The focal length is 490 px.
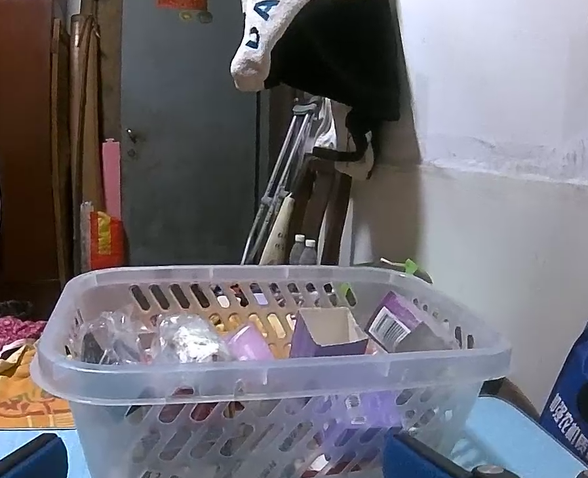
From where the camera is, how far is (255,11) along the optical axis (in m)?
1.13

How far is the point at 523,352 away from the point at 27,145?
2.11 meters

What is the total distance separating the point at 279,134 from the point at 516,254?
1.82m

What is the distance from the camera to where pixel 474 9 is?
1012 millimetres

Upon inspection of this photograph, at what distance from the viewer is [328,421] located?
0.25m

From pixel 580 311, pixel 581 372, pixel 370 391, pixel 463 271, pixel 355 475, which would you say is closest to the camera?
pixel 370 391

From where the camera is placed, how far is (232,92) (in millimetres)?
2612

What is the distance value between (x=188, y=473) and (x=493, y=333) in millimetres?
211

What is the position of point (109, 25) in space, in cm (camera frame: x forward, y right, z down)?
(238.7, -95.9, -122.7)

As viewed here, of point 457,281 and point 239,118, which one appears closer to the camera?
point 457,281

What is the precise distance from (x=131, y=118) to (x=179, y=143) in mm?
296

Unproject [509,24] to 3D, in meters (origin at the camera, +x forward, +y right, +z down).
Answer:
(0.912, 0.473, -0.478)

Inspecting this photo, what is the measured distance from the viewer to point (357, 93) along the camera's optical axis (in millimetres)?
1266

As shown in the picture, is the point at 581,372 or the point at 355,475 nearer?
the point at 355,475

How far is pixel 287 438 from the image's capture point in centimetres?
24.9

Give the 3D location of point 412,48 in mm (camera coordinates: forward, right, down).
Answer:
(1270, 340, -539)

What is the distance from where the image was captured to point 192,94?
8.285ft

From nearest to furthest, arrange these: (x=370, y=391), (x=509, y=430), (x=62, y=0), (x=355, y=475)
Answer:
(x=370, y=391)
(x=355, y=475)
(x=509, y=430)
(x=62, y=0)

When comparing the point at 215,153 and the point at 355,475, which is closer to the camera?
the point at 355,475

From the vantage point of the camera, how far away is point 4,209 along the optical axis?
1.99m

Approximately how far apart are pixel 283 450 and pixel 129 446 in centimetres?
8.5

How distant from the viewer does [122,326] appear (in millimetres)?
272

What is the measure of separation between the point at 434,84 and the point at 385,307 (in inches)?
40.63
